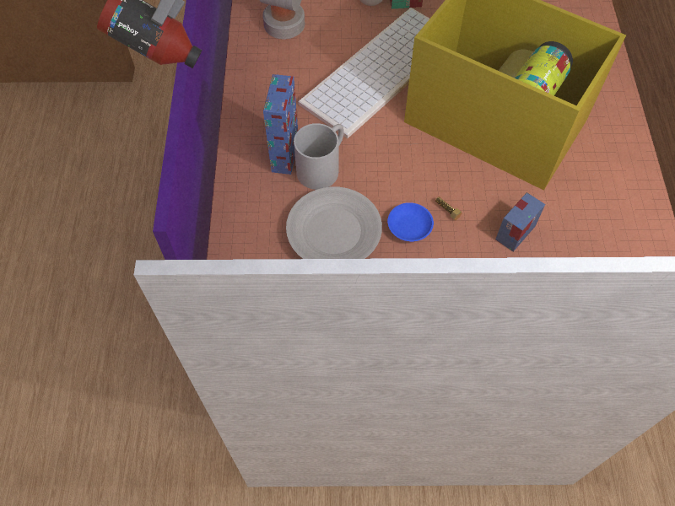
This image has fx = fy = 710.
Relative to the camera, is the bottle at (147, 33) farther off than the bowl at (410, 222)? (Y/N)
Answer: N.
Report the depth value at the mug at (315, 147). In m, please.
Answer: 1.32 meters.
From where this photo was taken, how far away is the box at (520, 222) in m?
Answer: 1.19 meters.
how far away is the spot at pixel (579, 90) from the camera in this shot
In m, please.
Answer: 1.34 meters.
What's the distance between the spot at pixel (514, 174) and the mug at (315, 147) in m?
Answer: 0.37 meters.
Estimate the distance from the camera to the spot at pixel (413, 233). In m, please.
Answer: 1.26 meters.
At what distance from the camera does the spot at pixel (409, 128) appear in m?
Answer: 1.38 meters.
